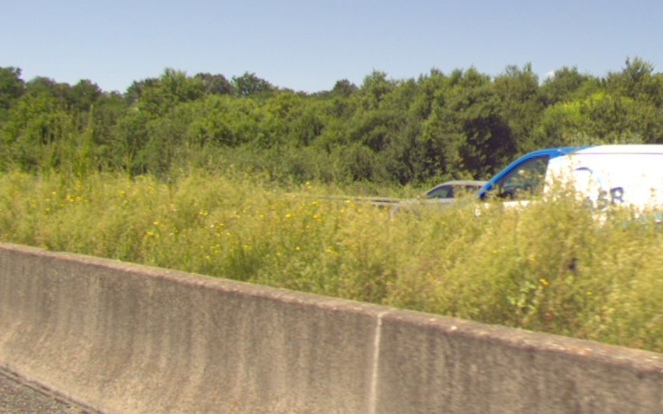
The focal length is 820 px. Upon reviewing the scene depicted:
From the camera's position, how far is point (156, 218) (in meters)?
7.04

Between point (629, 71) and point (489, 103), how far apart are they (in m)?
13.3

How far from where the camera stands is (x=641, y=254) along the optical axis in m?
3.97

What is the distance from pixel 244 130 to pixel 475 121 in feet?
73.7

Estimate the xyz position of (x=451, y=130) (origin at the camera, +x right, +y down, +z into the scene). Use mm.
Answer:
(11550, -7004, 77620)

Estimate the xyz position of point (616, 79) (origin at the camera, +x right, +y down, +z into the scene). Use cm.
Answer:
(2664, -1161, 7353)

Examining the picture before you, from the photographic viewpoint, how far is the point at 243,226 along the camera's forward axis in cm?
641

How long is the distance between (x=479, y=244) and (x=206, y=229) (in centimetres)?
239

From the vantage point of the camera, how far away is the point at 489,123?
7697 centimetres

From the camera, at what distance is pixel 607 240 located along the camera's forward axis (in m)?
3.84

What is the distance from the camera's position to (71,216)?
8.09 m

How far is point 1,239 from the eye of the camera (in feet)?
26.1

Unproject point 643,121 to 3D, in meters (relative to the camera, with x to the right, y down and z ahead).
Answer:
(17.37, -4.62, 43.58)

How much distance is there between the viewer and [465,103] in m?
77.6

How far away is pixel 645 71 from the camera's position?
236 feet
